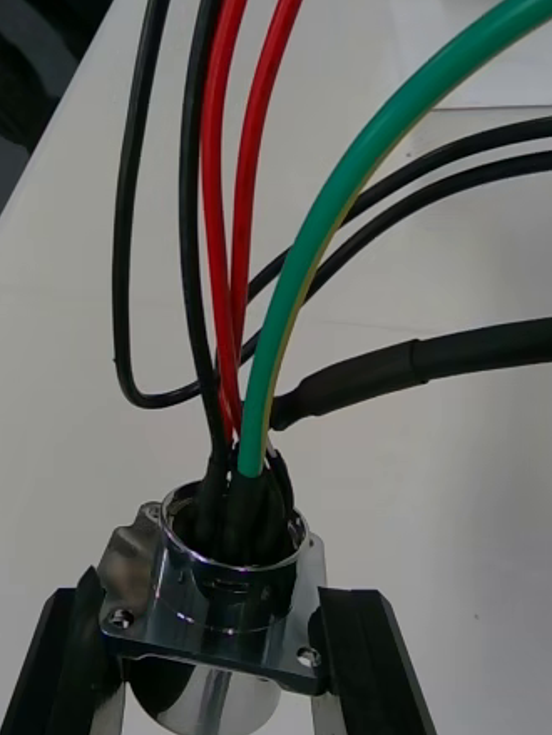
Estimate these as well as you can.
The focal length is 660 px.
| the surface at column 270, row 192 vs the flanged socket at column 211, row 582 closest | The flanged socket at column 211, row 582. |
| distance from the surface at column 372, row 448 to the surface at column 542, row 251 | 0.12 m. |
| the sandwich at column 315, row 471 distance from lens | No sandwich in this image. |
